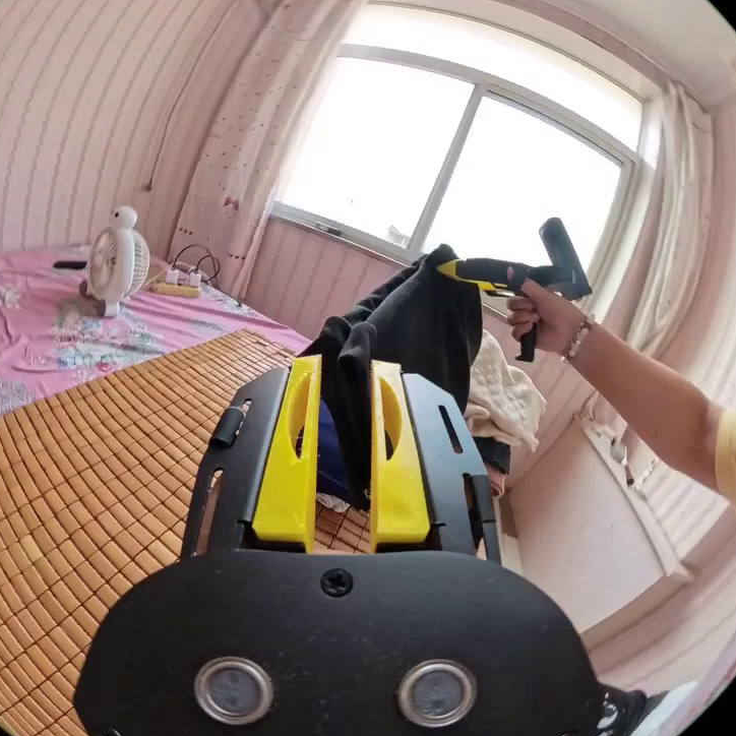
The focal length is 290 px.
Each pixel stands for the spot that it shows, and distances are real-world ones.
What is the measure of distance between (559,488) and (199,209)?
2453mm

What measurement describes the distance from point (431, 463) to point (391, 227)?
152.1 centimetres

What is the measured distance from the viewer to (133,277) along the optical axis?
573 mm

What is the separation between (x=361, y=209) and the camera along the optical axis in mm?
1388

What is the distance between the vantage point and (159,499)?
0.978 ft

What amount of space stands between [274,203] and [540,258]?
56.47 inches

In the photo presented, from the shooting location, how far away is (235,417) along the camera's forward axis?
84 mm

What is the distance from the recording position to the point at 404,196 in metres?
1.322

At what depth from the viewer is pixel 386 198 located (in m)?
1.344

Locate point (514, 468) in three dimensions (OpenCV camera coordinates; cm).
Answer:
(85.6, 58.1, 149.3)

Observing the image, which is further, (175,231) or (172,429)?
(175,231)

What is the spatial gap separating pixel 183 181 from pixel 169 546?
183.8cm

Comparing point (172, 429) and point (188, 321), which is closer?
point (172, 429)

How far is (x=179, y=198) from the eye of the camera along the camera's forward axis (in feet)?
4.209

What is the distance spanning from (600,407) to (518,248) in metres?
0.911

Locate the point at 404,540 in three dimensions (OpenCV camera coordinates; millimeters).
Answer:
(9, 42, 62)

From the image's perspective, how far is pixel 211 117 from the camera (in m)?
1.108

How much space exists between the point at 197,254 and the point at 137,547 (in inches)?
64.60

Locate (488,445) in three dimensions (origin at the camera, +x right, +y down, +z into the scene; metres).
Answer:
(0.225, 0.145, 0.499)

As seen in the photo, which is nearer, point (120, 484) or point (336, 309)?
point (120, 484)

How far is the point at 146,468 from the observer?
1.065ft

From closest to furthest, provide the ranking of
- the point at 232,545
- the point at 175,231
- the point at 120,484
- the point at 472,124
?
the point at 232,545 < the point at 120,484 < the point at 472,124 < the point at 175,231

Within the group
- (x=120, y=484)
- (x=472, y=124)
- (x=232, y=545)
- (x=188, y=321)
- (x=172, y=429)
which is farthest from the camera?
(x=472, y=124)
